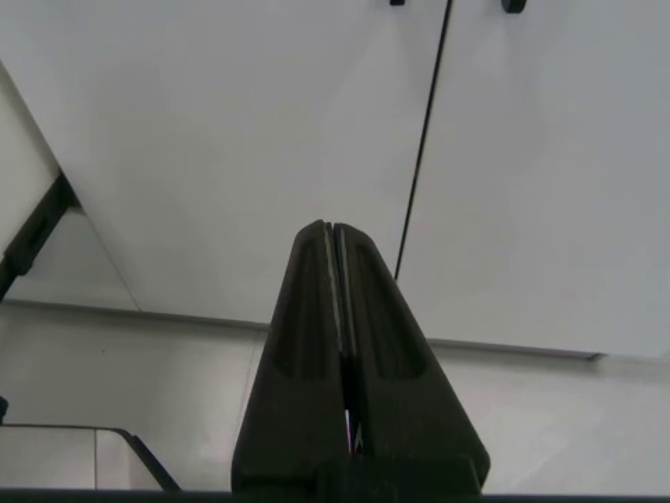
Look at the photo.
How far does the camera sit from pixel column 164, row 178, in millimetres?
It's 493 millimetres away.
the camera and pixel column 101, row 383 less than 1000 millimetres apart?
Yes.
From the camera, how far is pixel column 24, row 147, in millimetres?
455 millimetres, roughly.
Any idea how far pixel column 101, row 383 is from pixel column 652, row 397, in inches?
34.6 inches
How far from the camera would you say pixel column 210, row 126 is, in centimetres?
Maybe 43.6 centimetres.
